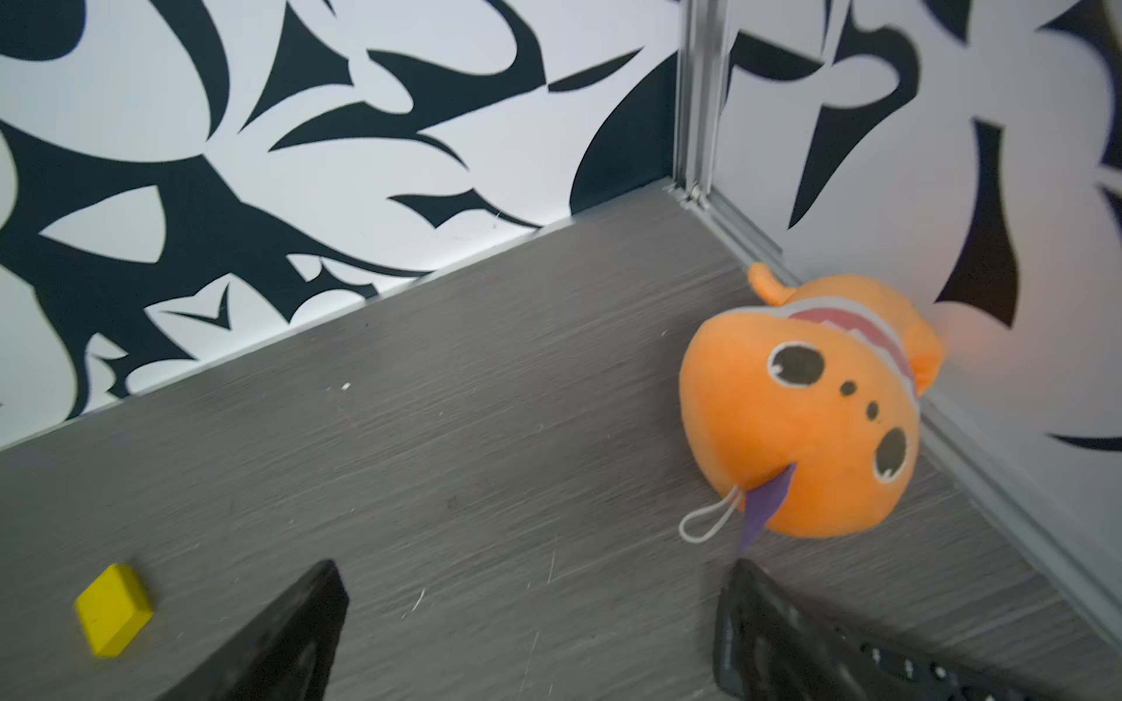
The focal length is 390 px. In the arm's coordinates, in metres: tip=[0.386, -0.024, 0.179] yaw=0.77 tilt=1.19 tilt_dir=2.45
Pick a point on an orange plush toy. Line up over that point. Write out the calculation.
Orange plush toy: pixel (802, 413)
Where the gripper would land: (626, 656)
Error right in the image ~ 0.099 m
Error up in the image ~ 0.074 m
Image right, in the arm's axes = (cos(yaw), sin(yaw)) = (cos(0.77), sin(0.77)) = (0.718, 0.696)
Image up, in the arm's axes = (-sin(yaw), cos(yaw)) = (-0.696, 0.718)
Move = error right * image right + error up * image up = 0.099 * (0.718, 0.696) + 0.074 * (-0.696, 0.718) = (0.020, 0.122) m
New position = tip + move = (0.386, -0.024) + (0.020, 0.122) = (0.406, 0.098) m
Length of the move = sqrt(0.020**2 + 0.122**2) = 0.124 m
Lined up to begin with (within 0.02 m)? 0.124 >= 0.02, so no
